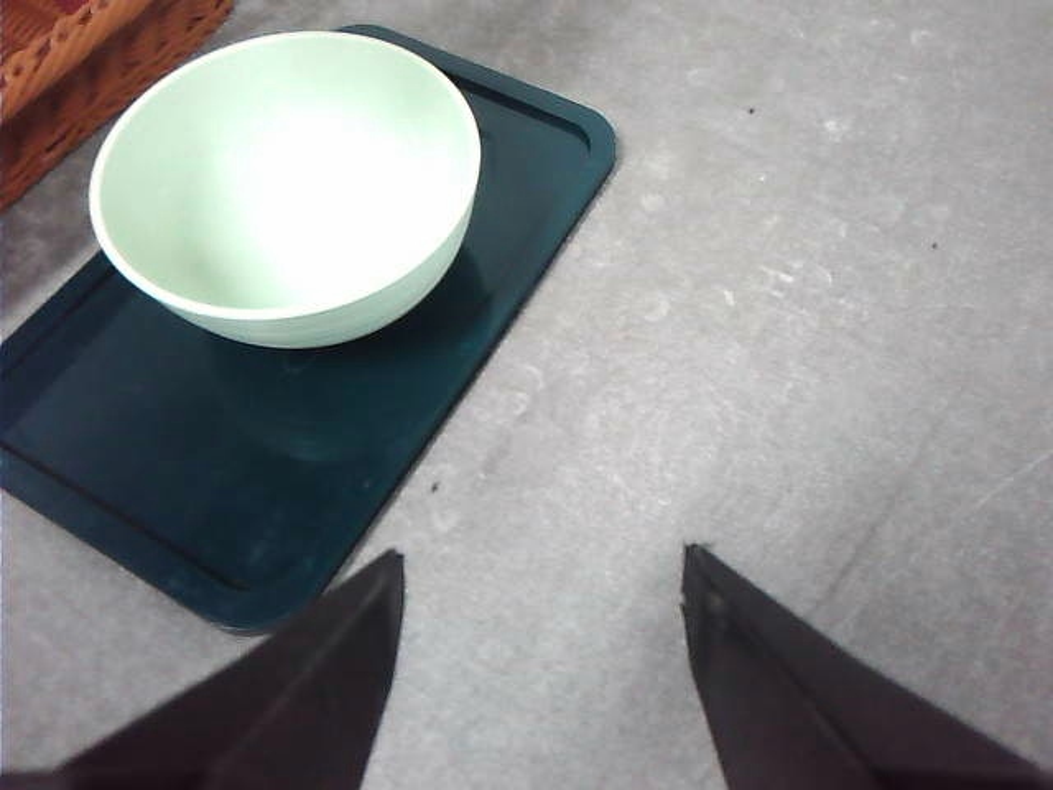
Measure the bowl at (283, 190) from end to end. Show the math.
Physical span ≈ 13.4 cm
Endpoints: (100, 148), (468, 221)
Span in the image = √((468 - 100)² + (221 - 148)²) = 375 px
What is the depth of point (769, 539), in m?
0.264
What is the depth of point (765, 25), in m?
0.392
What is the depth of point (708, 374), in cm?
29.5
